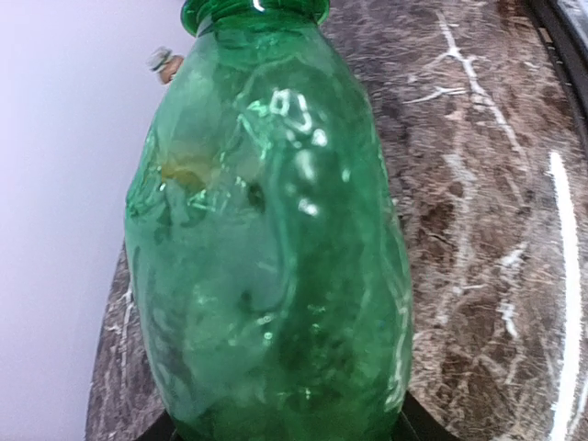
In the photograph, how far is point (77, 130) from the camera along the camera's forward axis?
52.1 centimetres

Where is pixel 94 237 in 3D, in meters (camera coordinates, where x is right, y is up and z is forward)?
(-0.383, -0.032, 0.549)

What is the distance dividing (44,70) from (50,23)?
117 millimetres

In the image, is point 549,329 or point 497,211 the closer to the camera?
point 549,329

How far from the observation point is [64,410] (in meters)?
0.44

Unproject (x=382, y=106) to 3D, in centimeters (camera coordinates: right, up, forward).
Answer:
(11.1, 13.2, 33.5)

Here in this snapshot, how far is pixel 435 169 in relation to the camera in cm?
27.1

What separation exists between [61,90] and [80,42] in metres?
0.12

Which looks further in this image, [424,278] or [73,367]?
[73,367]

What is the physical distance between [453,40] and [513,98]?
0.404ft

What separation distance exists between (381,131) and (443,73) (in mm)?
107

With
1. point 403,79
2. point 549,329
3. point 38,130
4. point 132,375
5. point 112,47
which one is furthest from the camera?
point 112,47

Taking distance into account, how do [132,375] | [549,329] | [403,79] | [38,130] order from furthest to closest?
[38,130] → [132,375] → [403,79] → [549,329]

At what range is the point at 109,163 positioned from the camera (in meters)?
0.58

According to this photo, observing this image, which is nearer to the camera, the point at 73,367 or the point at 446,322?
the point at 446,322

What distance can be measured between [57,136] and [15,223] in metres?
0.19

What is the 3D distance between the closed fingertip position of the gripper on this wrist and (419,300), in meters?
0.18

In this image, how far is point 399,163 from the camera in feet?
0.97

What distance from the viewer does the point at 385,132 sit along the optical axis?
320 millimetres

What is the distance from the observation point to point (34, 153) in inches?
17.69

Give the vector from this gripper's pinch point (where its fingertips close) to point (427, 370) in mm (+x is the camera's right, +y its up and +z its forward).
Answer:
(108, -62, 118)

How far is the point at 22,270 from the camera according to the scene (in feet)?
1.39

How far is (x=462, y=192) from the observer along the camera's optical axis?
0.25 m

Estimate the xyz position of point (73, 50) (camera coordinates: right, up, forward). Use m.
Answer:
(-0.451, 0.362, 0.496)

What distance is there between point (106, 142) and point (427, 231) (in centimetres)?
61.8

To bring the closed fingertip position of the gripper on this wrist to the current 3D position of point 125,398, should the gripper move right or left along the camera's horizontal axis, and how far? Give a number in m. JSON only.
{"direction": "left", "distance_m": 0.256}

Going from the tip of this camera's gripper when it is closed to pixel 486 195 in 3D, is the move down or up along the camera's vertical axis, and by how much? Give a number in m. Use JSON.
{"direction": "up", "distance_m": 0.077}
